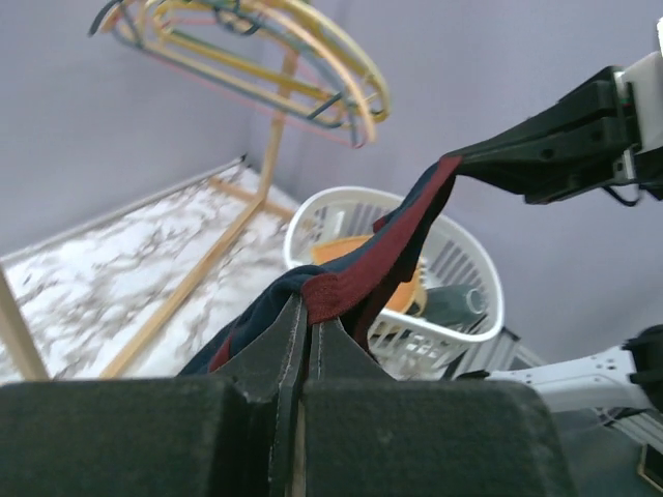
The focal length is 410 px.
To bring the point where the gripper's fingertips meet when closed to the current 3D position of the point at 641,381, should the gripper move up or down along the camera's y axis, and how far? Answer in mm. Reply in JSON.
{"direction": "down", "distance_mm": 126}

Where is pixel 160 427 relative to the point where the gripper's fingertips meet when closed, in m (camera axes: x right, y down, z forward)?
(-0.008, -0.005, -0.117)

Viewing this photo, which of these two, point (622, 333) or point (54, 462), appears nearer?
point (54, 462)

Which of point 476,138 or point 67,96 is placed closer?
point 67,96

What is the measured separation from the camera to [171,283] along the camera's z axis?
2.511 ft

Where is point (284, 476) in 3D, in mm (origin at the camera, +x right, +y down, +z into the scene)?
(-9, 39, 70)

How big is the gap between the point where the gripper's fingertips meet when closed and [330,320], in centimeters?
3.4

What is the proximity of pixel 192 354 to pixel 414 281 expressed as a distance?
427 millimetres

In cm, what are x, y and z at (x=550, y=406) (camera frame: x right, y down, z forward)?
(28.7, 20.3, 53.2)

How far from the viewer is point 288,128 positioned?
1006 mm

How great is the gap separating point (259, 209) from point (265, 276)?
199 mm

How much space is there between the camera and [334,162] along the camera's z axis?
97.7 centimetres

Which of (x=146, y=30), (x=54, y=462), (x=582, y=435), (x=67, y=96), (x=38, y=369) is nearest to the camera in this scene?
(x=54, y=462)

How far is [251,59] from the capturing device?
0.894 m

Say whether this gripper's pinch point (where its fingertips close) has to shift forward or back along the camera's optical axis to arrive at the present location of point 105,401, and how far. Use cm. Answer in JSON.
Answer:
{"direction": "back", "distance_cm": 11.5}

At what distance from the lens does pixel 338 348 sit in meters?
0.094

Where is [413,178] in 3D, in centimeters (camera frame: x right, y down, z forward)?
(17.3, -16.2, 88.0)

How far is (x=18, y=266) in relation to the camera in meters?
0.702

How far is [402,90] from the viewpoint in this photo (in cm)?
80.3

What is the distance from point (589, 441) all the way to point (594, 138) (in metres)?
0.718

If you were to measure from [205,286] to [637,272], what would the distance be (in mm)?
785

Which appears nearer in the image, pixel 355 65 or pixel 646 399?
pixel 646 399

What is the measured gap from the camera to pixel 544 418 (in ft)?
0.109

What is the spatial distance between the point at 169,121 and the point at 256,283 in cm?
38.1

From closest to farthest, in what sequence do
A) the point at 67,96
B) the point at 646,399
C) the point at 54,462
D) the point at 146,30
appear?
the point at 54,462 < the point at 646,399 < the point at 146,30 < the point at 67,96

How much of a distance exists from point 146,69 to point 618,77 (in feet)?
2.406

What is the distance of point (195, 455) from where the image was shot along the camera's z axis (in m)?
0.036
